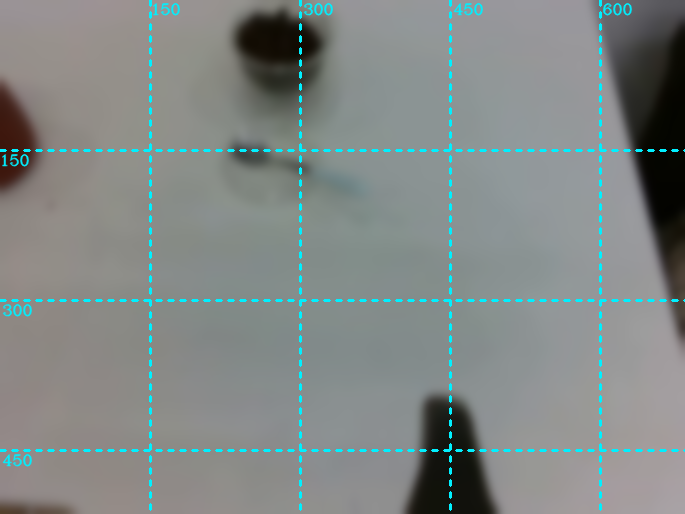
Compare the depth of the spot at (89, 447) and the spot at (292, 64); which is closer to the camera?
spot at (89, 447)
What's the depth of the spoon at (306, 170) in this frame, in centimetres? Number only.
58.5
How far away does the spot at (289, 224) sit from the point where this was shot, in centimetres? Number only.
55.5
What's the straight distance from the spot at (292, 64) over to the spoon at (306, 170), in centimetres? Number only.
9.1
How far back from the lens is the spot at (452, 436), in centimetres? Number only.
10.5
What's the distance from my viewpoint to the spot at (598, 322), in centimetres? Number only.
51.6
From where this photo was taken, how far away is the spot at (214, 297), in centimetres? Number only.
51.7
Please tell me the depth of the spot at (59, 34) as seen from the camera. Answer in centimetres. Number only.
66.5
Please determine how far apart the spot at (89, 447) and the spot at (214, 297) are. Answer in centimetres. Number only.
14.0
